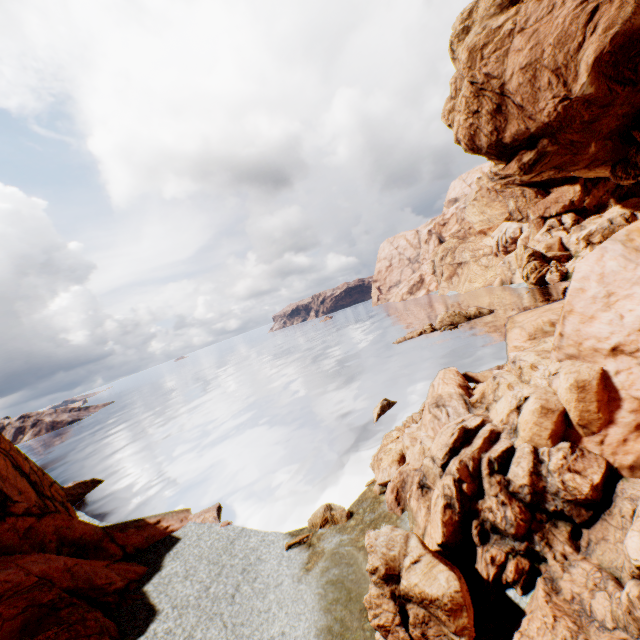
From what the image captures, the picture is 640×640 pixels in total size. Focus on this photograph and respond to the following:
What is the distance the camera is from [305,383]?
5169cm

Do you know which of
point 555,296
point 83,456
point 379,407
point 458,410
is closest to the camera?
point 458,410

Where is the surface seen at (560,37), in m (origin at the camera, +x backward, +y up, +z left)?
(-27.20, 24.02, -20.44)

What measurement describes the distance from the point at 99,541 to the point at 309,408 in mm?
23127

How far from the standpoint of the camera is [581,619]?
850cm

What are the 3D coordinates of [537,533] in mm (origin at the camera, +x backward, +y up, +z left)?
(-10750, -7172, -7307)

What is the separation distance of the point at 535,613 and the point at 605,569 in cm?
247

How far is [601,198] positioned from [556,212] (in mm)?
7937

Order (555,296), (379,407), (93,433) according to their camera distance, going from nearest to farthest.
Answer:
(379,407), (555,296), (93,433)

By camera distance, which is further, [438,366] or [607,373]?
[438,366]

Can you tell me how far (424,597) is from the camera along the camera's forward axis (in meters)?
9.58

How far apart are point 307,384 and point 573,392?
41865 mm

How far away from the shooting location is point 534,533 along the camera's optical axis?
1077 cm

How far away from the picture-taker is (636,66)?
25.9 m

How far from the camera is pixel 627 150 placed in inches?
1363

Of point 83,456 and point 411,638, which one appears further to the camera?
point 83,456

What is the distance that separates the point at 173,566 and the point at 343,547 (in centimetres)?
939

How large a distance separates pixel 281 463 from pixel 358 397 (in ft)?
40.9

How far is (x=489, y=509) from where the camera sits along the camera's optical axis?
11391 millimetres

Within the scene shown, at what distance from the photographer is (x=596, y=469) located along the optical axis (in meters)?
10.5

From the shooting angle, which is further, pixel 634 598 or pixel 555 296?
pixel 555 296

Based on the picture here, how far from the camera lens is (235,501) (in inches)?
949

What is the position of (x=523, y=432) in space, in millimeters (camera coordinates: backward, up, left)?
(-11922, -4191, -7582)
